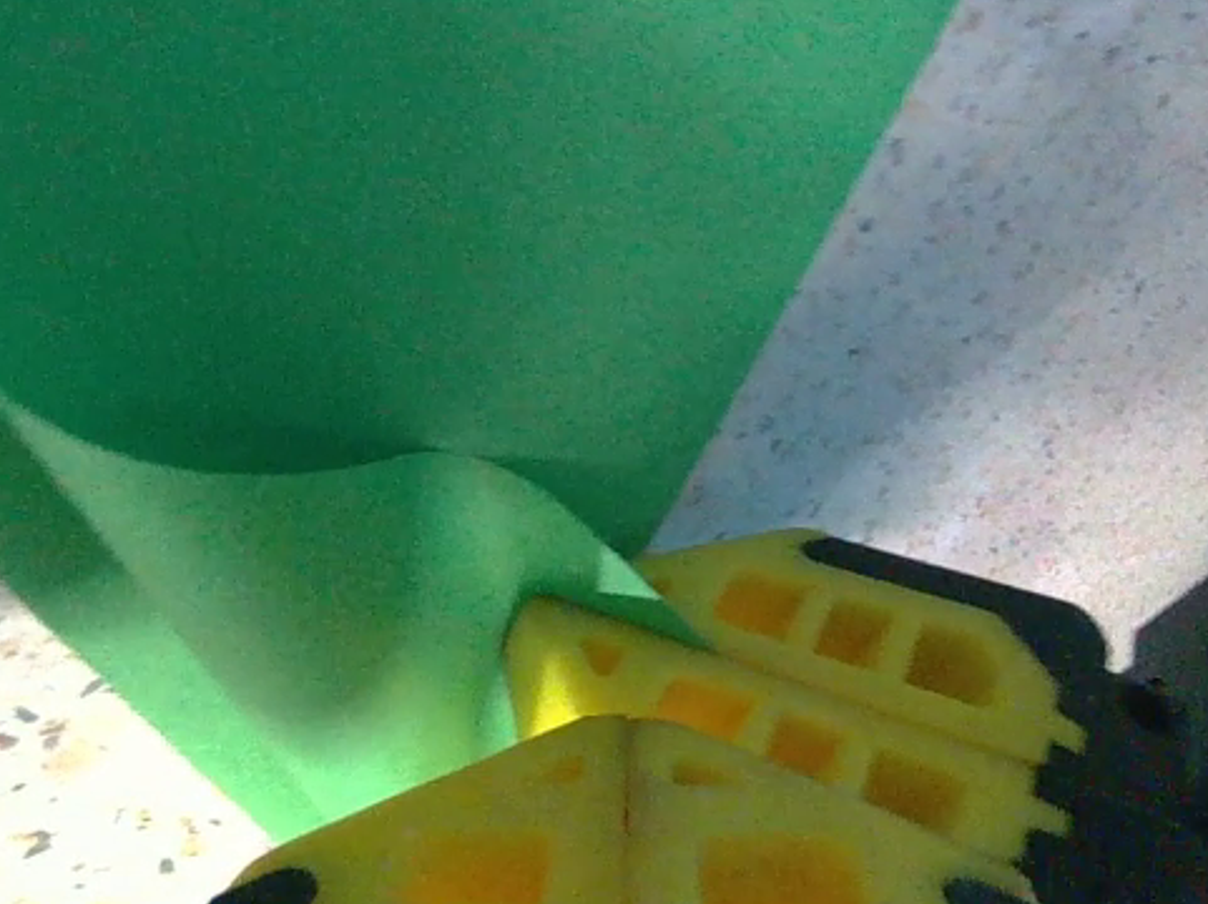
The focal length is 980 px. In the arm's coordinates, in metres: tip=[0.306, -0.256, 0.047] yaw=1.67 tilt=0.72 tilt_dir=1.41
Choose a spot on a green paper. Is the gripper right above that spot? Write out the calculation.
Green paper: at (388, 139)
Going straight down, the gripper lands at: (446, 581)
Error right in the picture: about 0.003 m
Error up in the picture: about 0.052 m
Picture right, in the arm's axes = (cos(yaw), sin(yaw)) = (cos(1.67), sin(1.67)) = (-0.099, 0.995)
Picture up, in the arm's axes = (-sin(yaw), cos(yaw)) = (-0.995, -0.099)
Move = error right * picture right + error up * picture up = 0.003 * (-0.099, 0.995) + 0.052 * (-0.995, -0.099) = (-0.052, -0.002) m
Target = tip + move = (0.306, -0.256) + (-0.052, -0.002) = (0.254, -0.258) m
Length of the move = sqrt((-0.052)^2 + (-0.002)^2) = 0.052 m
Lined up (within 0.02 m)? 0.052 >= 0.02, so no
